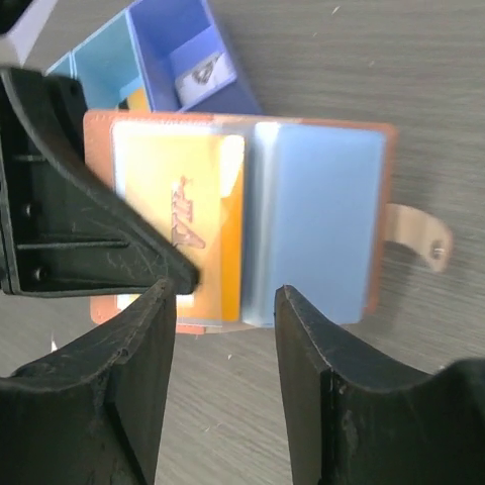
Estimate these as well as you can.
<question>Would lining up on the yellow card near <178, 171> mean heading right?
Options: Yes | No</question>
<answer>No</answer>
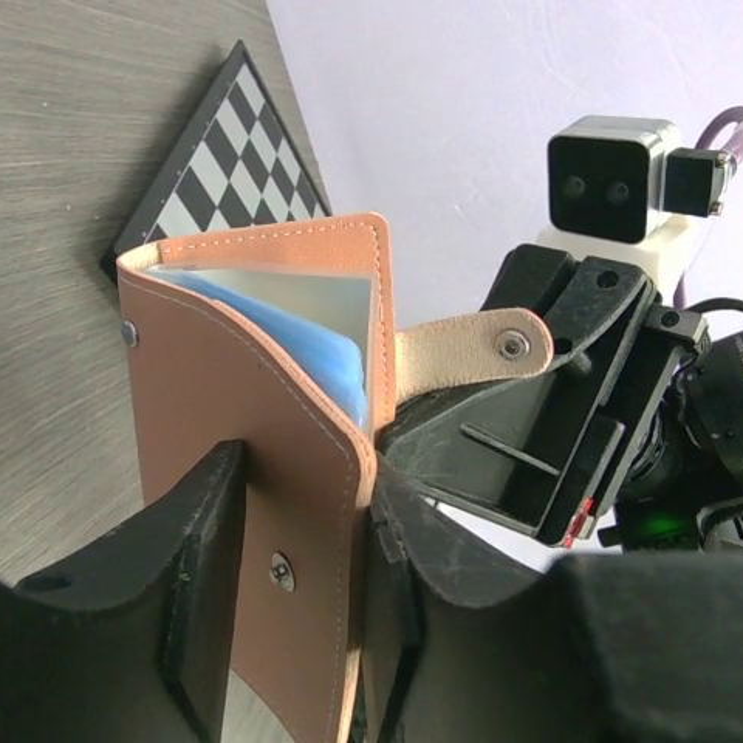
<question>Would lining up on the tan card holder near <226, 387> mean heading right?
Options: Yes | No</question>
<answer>No</answer>
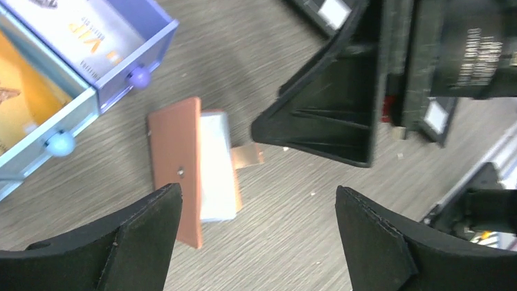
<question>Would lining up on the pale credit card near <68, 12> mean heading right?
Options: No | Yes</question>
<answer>No</answer>
